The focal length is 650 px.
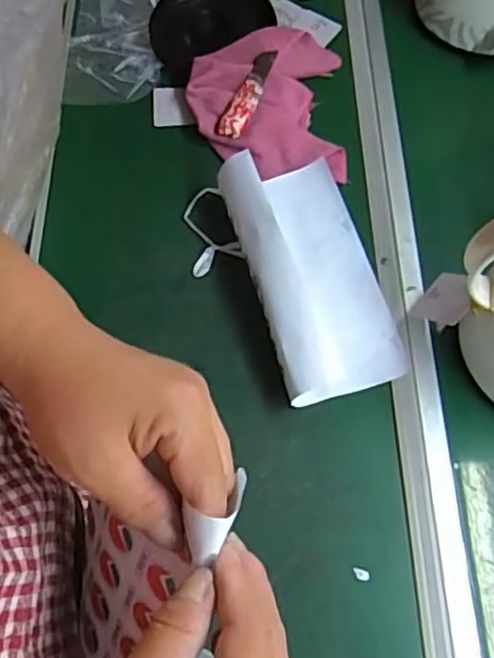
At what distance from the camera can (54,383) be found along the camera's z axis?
0.875 feet

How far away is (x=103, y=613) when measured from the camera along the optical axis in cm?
32.1

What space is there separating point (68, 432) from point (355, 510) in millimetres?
329

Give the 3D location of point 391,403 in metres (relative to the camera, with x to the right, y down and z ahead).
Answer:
(0.122, 0.062, 0.568)

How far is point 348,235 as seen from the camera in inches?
24.68

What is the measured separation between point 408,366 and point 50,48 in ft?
1.416

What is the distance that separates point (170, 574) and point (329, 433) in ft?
0.950

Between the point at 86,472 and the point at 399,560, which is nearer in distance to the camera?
the point at 86,472

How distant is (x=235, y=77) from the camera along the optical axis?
2.208ft

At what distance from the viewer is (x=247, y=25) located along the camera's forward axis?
0.737 meters

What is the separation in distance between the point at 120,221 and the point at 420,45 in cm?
50.7

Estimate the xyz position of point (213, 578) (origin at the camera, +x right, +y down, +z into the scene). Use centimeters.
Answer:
(-1.5, 10.1, 27.0)

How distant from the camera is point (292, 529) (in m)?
0.533

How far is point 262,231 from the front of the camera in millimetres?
573

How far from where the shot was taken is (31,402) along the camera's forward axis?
27.2 centimetres

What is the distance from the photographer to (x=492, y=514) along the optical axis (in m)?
0.540

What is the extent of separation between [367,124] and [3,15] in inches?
15.11

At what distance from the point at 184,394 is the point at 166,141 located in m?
0.470

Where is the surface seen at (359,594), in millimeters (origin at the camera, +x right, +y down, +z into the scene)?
(84, 202, 513)
